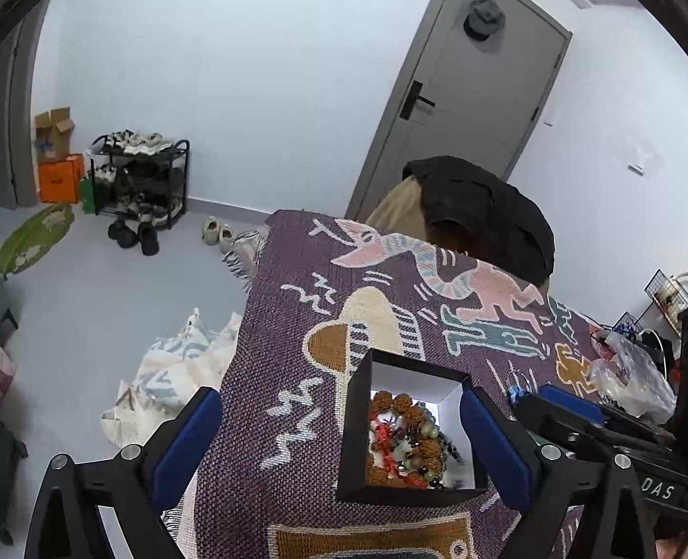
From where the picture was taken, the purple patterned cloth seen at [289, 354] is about 0.271 m away.
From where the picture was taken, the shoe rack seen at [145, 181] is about 1.317 m away.
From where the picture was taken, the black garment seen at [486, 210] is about 0.676 m away.
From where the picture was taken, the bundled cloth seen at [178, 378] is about 0.363 m away.
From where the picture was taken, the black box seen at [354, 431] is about 0.198 m away.
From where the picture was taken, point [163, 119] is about 1.306 m away.
